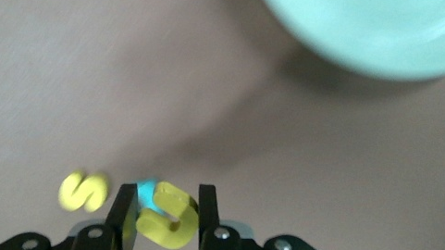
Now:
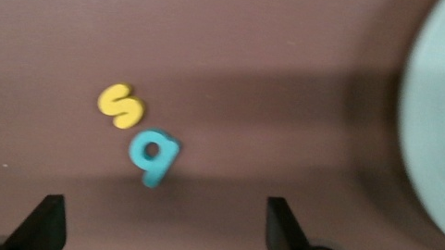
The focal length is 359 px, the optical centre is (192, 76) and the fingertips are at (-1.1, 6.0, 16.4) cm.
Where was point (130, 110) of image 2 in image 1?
[94, 188]
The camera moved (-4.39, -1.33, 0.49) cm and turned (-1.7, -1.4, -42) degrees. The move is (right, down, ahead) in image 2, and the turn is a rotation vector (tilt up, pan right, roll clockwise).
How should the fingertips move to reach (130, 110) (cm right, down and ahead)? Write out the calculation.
In image 1: (94, 188)
Lens distortion: small
With the camera's turn undone = (94, 188) rotated by (1.7, 1.4, 42) degrees = (58, 87)
Disparity in x = 58 - 130 = -72 px
Pixels from centre = 58 - 192 = -134 px
Depth = (focal length · move right - pixels from centre · move ahead) / disparity = (359 · (-4.39) - (-134) · 0.49) / (-72) = (-1576.01 - (-65.66)) / (-72) = -1510.35 / (-72) = 21.0 cm
Right of the camera = (x - centre x) · depth / focal length = (130 - 192) · 21.0 / 359 = -3.6 cm
Down from the camera = (y - centre y) · depth / focal length = (110 - 76) · 21.0 / 359 = 2.0 cm
Offset = (right, down, depth) - fingertips = (-3.6, 2.0, 21.0) - (-1.1, 6.0, 16.4) = (-2.5, -4.0, 4.6) cm
Between the fingers? no
